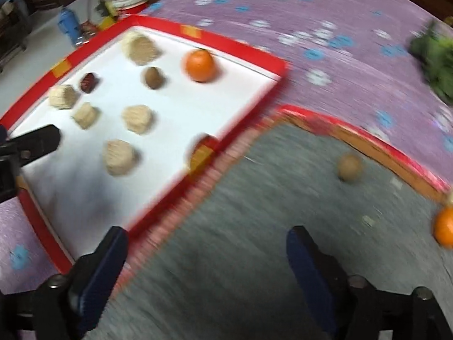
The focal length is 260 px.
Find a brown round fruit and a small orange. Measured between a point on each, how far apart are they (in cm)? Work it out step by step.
Brown round fruit: at (152, 77), depth ~ 24.5 cm
Small orange: at (200, 67), depth ~ 23.7 cm
Gap in the image plane ~ 5.0 cm
Depth gap = 24.5 - 23.7 = 0.8 cm
Straight-line distance = sqrt(gap in the image plane**2 + depth gap**2) = sqrt(5.0**2 + 0.8**2) = 5.1 cm
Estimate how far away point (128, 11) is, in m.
1.551
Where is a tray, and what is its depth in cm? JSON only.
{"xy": [71, 200], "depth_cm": 20.4}
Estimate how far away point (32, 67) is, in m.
1.865
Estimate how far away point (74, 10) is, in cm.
244.0
